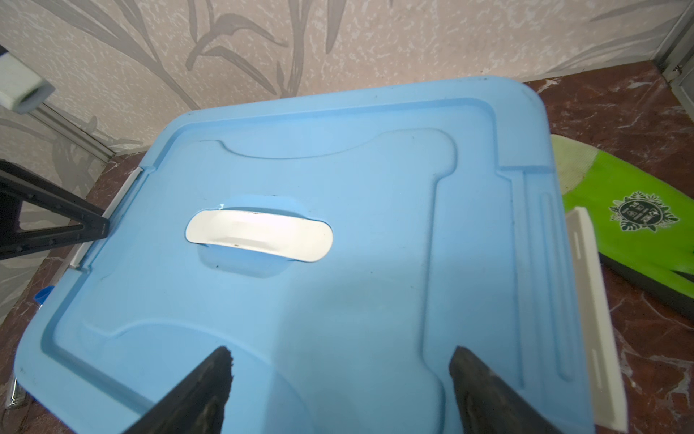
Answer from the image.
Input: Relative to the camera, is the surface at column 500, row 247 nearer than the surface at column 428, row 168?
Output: Yes
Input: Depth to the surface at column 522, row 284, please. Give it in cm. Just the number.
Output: 10
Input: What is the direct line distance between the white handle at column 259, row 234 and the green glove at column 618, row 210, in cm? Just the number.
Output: 35
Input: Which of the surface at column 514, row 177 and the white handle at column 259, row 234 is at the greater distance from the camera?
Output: white handle at column 259, row 234
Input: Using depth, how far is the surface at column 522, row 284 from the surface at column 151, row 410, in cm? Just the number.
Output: 14
